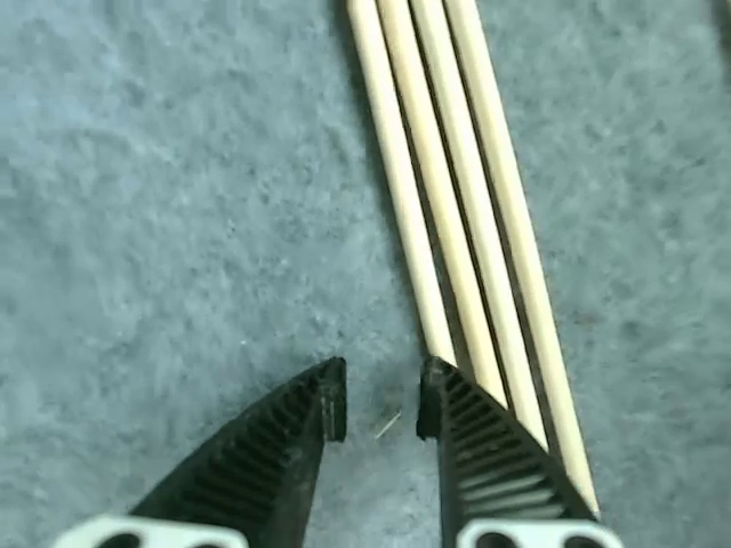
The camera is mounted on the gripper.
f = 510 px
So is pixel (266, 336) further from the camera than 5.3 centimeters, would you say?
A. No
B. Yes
B.
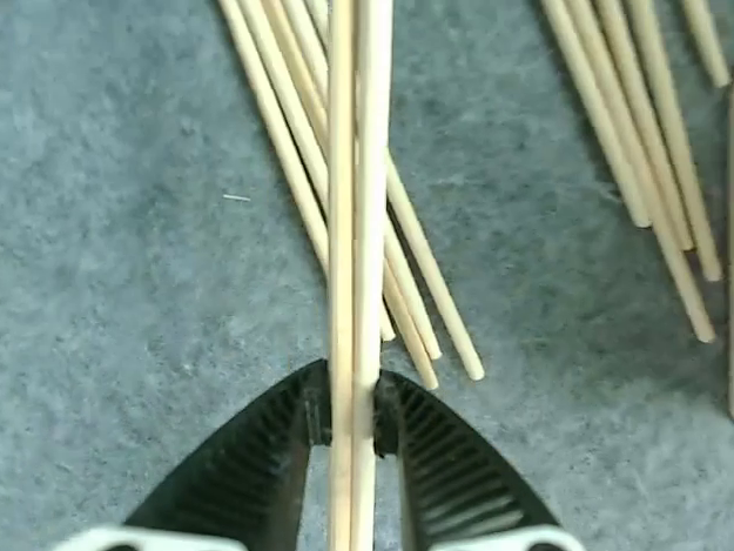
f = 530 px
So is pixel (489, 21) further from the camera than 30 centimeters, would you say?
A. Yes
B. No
B.
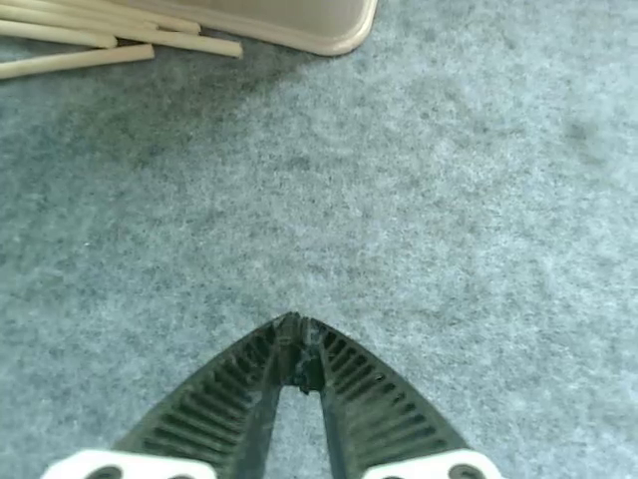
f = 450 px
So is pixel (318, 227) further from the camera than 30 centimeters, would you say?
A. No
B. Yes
A.
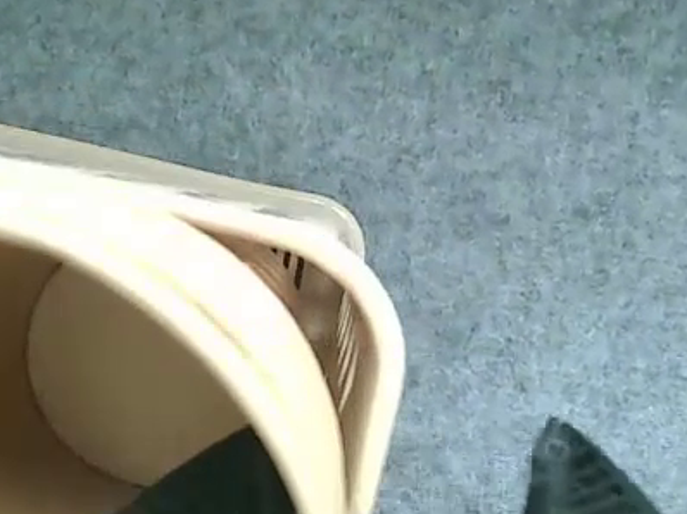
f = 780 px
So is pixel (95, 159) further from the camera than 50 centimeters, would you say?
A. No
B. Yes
A.
